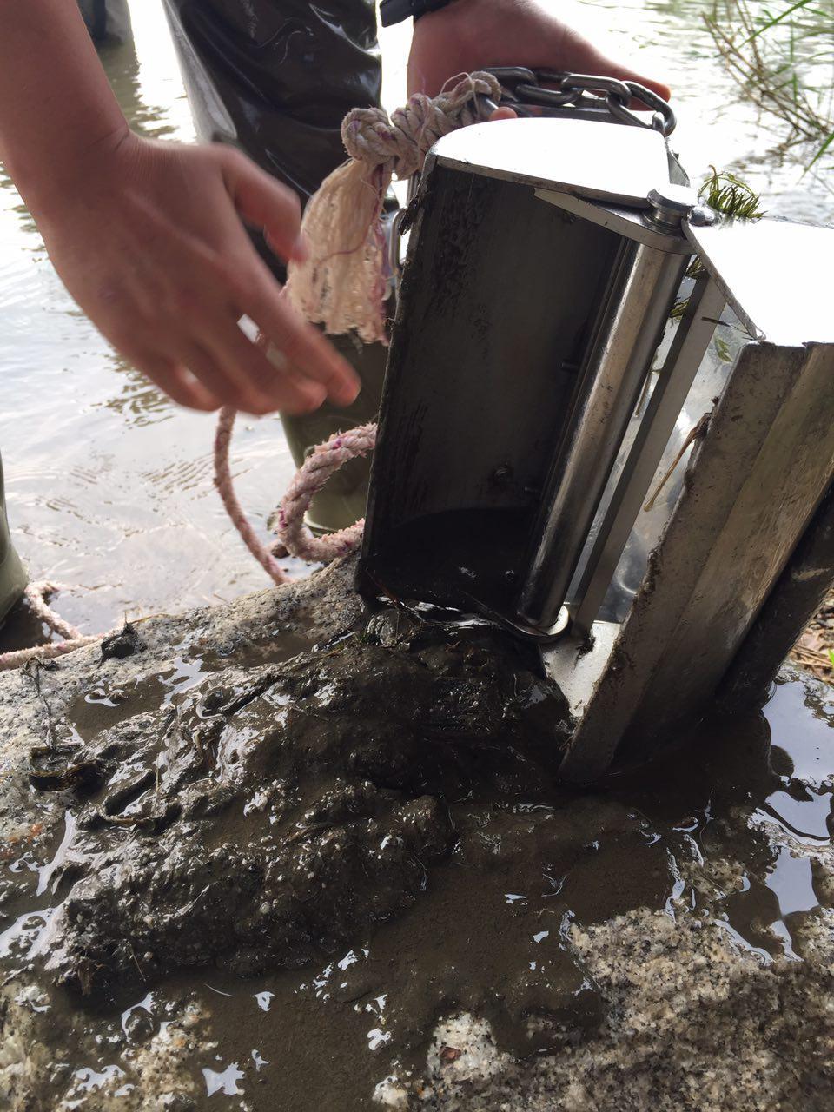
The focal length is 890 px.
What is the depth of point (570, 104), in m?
0.49
